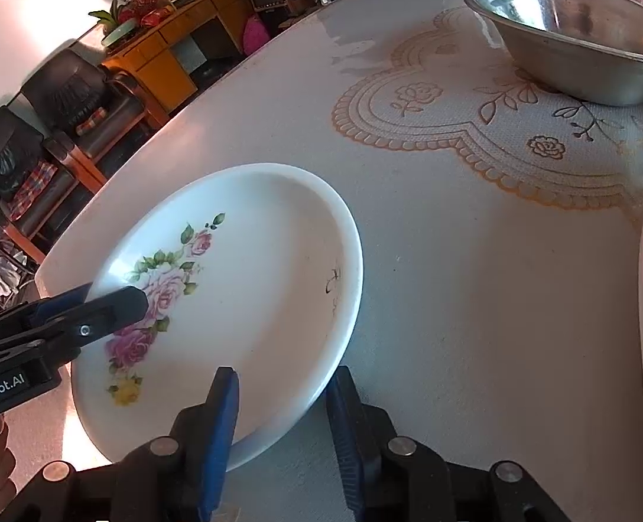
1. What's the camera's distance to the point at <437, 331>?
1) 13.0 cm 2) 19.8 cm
1
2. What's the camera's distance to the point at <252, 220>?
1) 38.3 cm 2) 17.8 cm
2
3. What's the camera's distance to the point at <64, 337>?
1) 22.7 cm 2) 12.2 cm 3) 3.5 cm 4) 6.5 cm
2
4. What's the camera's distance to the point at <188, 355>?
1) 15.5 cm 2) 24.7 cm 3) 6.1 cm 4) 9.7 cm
1
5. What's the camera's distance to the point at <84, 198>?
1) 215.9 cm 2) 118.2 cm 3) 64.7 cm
1
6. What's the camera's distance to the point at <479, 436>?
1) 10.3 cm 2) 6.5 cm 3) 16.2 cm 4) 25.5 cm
1
